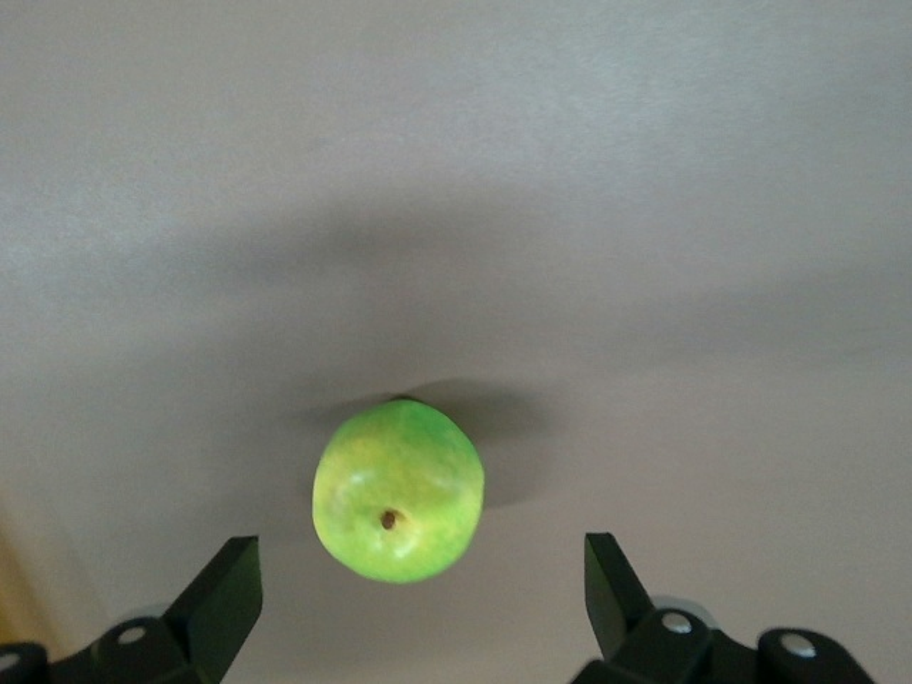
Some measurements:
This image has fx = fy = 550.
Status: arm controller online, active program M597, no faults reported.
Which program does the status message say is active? M597
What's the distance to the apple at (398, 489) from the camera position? I'd say 23.3 cm.
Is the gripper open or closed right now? It's open
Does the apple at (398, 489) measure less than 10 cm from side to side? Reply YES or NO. YES.
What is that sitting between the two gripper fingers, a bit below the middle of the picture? A green apple
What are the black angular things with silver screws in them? They are the fingers of the gripper.
